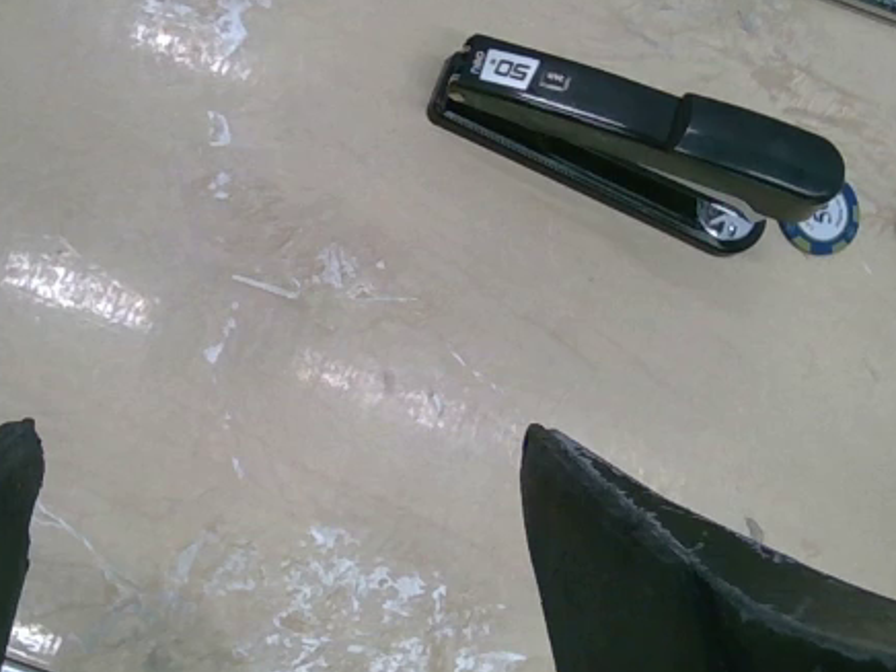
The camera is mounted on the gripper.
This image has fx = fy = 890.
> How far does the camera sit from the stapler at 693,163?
Around 318 mm.
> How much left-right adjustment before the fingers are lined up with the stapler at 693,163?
Right: 141 mm.
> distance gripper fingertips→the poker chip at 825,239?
Around 331 mm.
